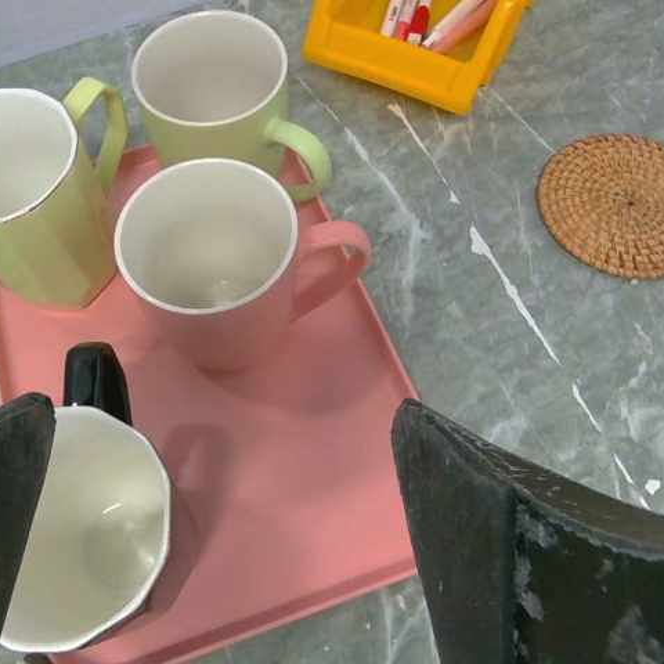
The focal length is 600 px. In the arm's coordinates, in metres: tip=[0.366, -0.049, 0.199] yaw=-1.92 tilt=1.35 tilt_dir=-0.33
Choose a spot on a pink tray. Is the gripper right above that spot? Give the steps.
Pink tray: at (271, 435)
Going straight down, the gripper lands at: (261, 525)
Gap right in the picture ≈ 0.006 m
Gap up in the picture ≈ 0.048 m
Picture right, in the arm's axes = (cos(yaw), sin(yaw)) = (cos(-1.92), sin(-1.92)) = (-0.342, -0.940)
Picture up, in the arm's axes = (-sin(yaw), cos(yaw)) = (0.940, -0.342)
Move = gap right × picture right + gap up × picture up = 0.006 × (-0.342, -0.940) + 0.048 × (0.940, -0.342) = (0.043, -0.022) m
Target = tip + move = (0.366, -0.049) + (0.043, -0.022) = (0.409, -0.071) m
Distance to move = √(0.043² + (-0.022)²) = 0.048 m
Lined up (within 0.02 m)? 0.048 ≥ 0.02, so no
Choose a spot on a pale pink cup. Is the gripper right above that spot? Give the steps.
Pale pink cup: at (213, 249)
Going straight down, the gripper lands at: (261, 525)
Gap right in the picture ≈ -0.023 m
Gap up in the picture ≈ 0.137 m
Picture right, in the arm's axes = (cos(yaw), sin(yaw)) = (cos(-1.92), sin(-1.92)) = (-0.342, -0.940)
Picture up, in the arm's axes = (-sin(yaw), cos(yaw)) = (0.940, -0.342)
Move = gap right × picture right + gap up × picture up = -0.023 × (-0.342, -0.940) + 0.137 × (0.940, -0.342) = (0.137, -0.025) m
Target = tip + move = (0.366, -0.049) + (0.137, -0.025) = (0.503, -0.074) m
Distance to move = √(0.137² + (-0.025)²) = 0.139 m
Lined up (within 0.02 m)? 0.139 ≥ 0.02, so no
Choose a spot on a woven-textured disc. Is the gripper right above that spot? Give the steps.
Woven-textured disc: at (630, 204)
Going straight down, the gripper lands at: (261, 525)
Gap right in the picture ≈ 0.231 m
Gap up in the picture ≈ 0.190 m
Picture right, in the arm's axes = (cos(yaw), sin(yaw)) = (cos(-1.92), sin(-1.92)) = (-0.342, -0.940)
Picture up, in the arm's axes = (-sin(yaw), cos(yaw)) = (0.940, -0.342)
Move = gap right × picture right + gap up × picture up = 0.231 × (-0.342, -0.940) + 0.190 × (0.940, -0.342) = (0.100, -0.282) m
Target = tip + move = (0.366, -0.049) + (0.100, -0.282) = (0.466, -0.331) m
Distance to move = √(0.100² + (-0.282)²) = 0.299 m
Lined up (within 0.02 m)? 0.299 ≥ 0.02, so no
